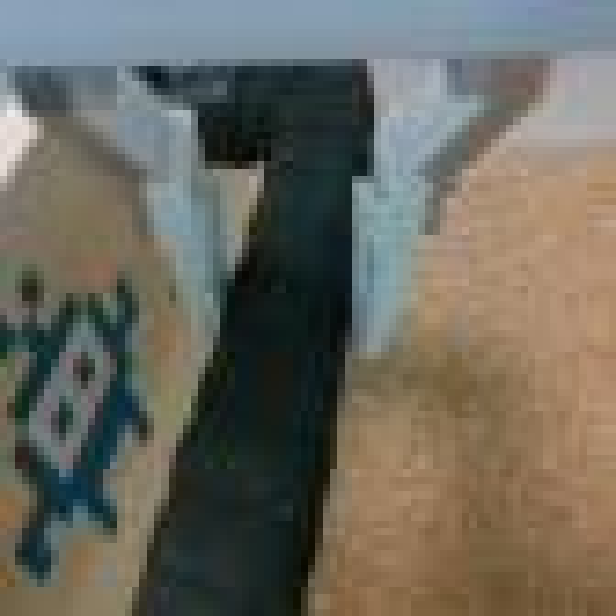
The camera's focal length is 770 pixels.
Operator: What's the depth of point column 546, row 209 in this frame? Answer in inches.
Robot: 15.9in, roughly.
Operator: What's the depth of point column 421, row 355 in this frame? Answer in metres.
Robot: Looks like 0.355m.
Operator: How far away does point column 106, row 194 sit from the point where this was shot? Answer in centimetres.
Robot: It's about 23.1cm away.
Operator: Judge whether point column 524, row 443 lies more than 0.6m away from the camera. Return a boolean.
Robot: false
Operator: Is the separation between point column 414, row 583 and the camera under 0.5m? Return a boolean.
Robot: true
